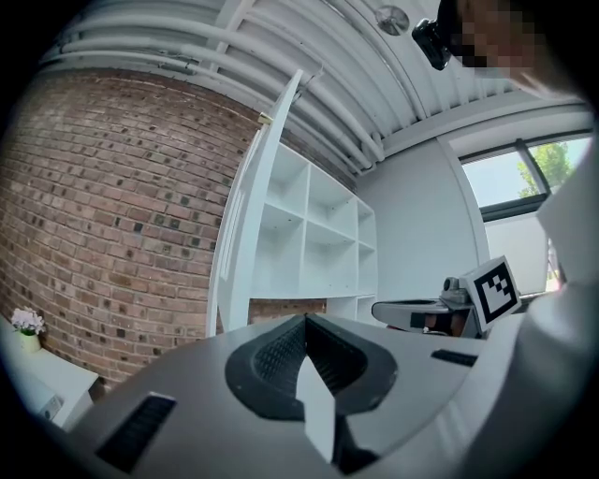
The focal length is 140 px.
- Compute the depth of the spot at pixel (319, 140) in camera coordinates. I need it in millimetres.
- 1135 mm.
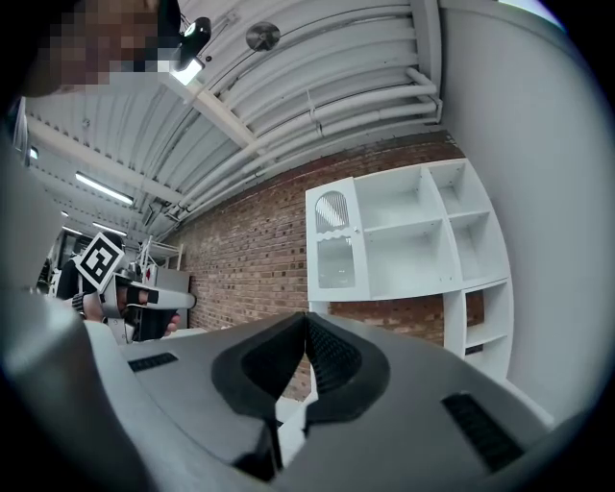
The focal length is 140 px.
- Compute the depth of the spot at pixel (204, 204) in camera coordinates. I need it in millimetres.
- 1892 mm.
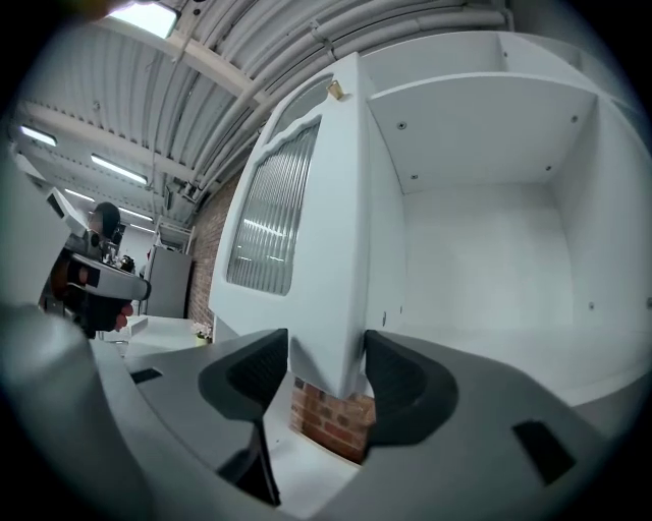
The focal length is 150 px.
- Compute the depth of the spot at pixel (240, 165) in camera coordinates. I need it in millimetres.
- 1522 mm.
